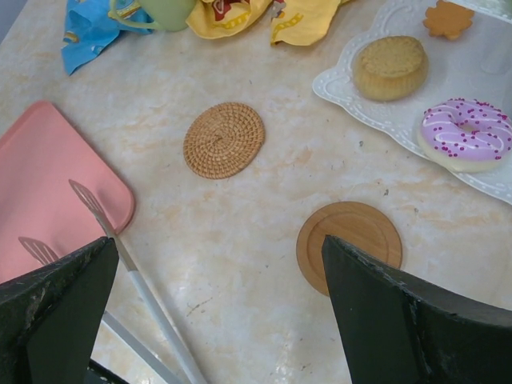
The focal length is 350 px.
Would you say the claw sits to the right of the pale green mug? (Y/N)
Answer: Y
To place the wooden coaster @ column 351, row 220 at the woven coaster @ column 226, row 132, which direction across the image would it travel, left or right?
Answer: left
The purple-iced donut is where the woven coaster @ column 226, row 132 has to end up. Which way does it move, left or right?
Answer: right
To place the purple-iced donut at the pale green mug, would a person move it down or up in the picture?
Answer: up
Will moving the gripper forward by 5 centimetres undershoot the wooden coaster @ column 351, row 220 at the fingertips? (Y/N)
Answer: Y
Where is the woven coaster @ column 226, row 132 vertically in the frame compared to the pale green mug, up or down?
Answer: down
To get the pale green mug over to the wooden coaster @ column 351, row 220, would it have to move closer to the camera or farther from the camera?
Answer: closer
